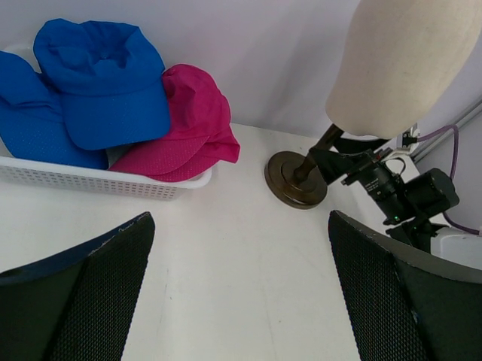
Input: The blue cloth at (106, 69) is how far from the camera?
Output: In camera coordinates, the blue cloth at (106, 69) has a depth of 439 millimetres.
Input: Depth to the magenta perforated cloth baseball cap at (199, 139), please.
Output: Looking through the camera, the magenta perforated cloth baseball cap at (199, 139) is about 477 millimetres away.
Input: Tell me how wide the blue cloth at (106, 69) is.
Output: The width of the blue cloth at (106, 69) is 173 millimetres.
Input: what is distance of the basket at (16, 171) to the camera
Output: Along the camera's viewing axis, the basket at (16, 171) is 419 millimetres out.
